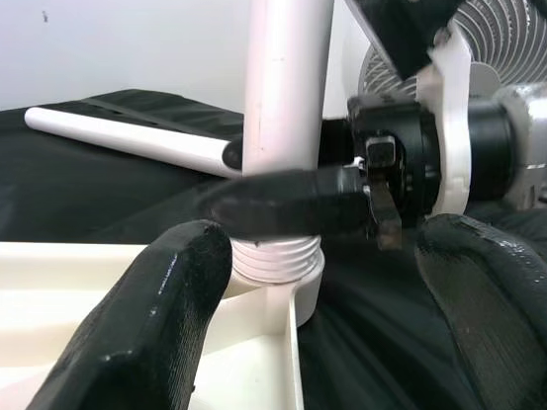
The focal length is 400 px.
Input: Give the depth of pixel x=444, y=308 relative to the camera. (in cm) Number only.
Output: 8.8
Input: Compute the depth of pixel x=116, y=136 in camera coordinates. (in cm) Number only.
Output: 37.3
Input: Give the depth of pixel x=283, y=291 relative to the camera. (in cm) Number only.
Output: 18.9
